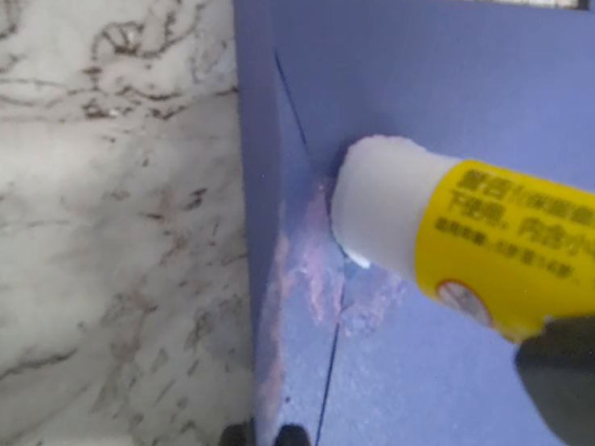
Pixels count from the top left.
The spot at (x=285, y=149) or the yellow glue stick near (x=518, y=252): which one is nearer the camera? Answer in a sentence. I'd say the yellow glue stick near (x=518, y=252).
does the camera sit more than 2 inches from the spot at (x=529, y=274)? yes
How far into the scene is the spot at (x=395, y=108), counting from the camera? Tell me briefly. About 4.6 inches from the camera.
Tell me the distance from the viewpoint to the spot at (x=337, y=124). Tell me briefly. Approximately 4.3 inches.
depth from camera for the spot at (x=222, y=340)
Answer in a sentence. It's about 4.1 inches away.
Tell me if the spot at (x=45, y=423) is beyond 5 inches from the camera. no
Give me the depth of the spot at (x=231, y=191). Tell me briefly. Maybe 4.0 inches.
